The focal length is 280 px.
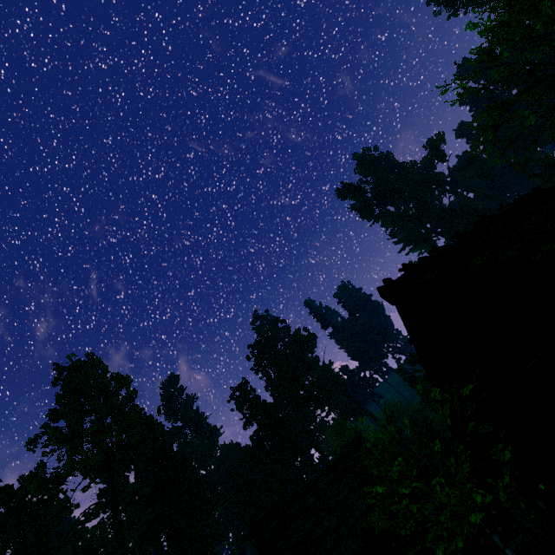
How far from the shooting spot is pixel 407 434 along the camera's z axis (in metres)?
48.0

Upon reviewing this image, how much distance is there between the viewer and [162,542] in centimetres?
4216

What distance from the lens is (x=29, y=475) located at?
45.5 meters

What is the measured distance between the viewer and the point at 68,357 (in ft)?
179

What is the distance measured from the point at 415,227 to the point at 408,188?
45.8ft

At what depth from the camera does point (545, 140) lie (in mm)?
70438

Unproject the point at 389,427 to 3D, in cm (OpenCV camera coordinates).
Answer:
(322, 431, 795)

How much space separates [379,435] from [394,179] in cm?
8346

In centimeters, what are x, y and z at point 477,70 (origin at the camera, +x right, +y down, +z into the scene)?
(1227, -1269, 1703)

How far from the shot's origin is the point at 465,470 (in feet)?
23.8

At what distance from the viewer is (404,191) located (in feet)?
230

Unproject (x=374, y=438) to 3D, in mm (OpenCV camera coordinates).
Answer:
(2801, 4660, 8039)

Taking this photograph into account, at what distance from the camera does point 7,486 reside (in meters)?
45.1

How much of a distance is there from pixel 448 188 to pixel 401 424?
58244mm

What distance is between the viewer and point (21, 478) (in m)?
46.3

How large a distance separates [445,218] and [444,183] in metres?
10.2
